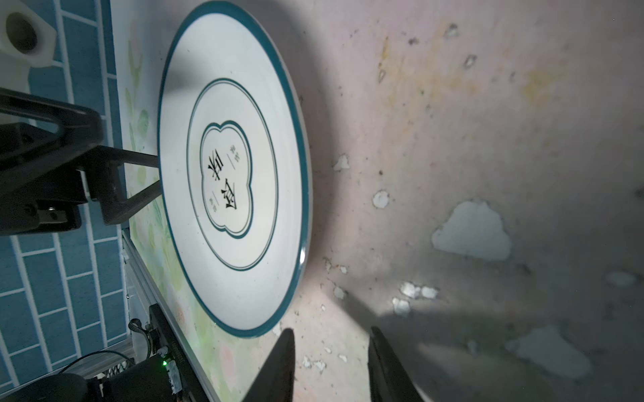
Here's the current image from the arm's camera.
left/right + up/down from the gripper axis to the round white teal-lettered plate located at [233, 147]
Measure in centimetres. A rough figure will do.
Left: 6 centimetres, up: 6 centimetres

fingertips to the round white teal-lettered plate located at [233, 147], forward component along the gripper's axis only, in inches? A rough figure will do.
3 inches

